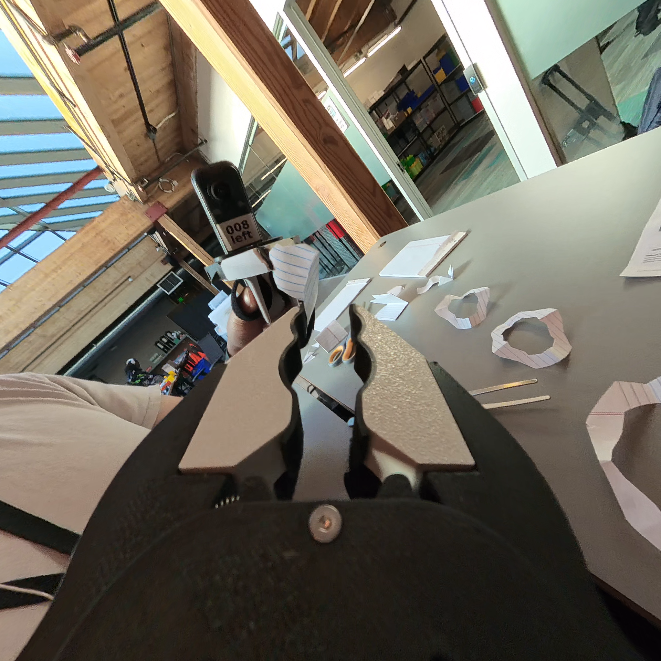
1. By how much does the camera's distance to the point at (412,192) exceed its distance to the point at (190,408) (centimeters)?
255.2
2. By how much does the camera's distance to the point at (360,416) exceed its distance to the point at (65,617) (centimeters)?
3.2
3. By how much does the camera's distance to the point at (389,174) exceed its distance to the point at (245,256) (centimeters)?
255.8
